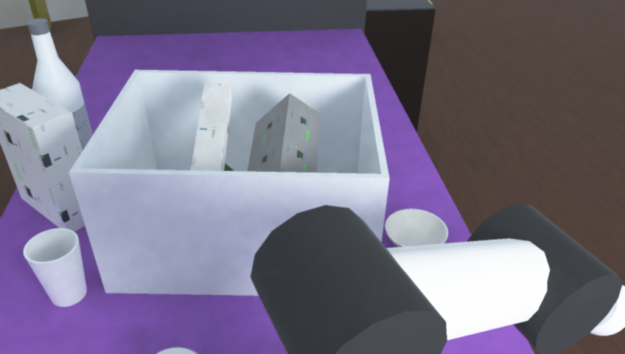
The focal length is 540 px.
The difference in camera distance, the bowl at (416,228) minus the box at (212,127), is 14 centimeters.
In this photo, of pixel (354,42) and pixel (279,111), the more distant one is pixel (354,42).
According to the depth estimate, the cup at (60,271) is 73 centimeters from the camera.
